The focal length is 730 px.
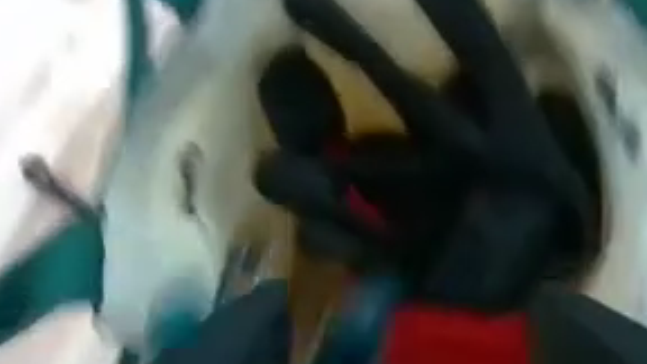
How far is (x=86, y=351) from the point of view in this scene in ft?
1.02

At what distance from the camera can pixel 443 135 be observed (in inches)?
5.53

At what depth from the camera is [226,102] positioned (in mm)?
141

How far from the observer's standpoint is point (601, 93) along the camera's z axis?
135 mm

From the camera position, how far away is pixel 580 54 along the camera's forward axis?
0.451 feet

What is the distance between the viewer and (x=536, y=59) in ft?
0.46

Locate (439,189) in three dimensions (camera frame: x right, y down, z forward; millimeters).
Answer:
(23, 2, 143)

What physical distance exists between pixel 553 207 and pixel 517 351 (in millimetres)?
28

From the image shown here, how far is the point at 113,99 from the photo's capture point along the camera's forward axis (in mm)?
390

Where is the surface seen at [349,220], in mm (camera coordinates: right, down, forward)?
(5, 8, 144)

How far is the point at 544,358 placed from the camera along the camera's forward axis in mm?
99

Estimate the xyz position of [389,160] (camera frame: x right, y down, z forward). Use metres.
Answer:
(0.014, -0.004, 0.147)

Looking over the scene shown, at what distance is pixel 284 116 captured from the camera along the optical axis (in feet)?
0.48
